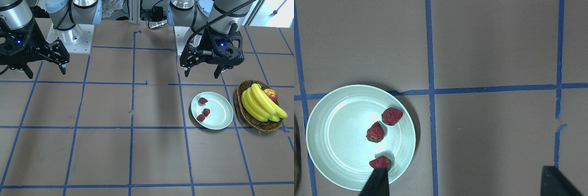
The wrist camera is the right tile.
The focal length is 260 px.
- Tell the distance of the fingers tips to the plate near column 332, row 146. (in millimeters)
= 388
